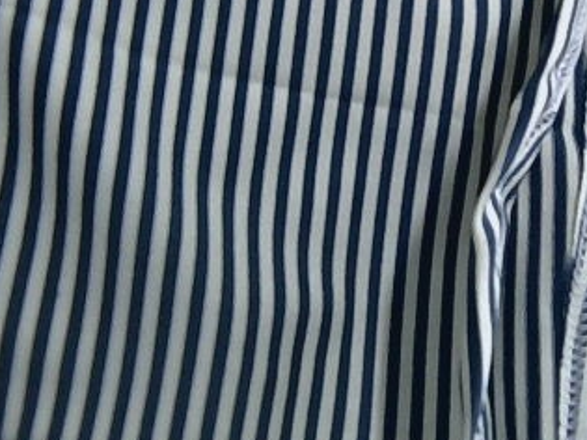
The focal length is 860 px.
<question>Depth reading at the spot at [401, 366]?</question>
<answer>20.0cm or so.</answer>
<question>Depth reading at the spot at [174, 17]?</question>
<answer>21.0cm or so.</answer>
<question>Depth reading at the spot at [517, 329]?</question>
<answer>19.8cm or so.</answer>
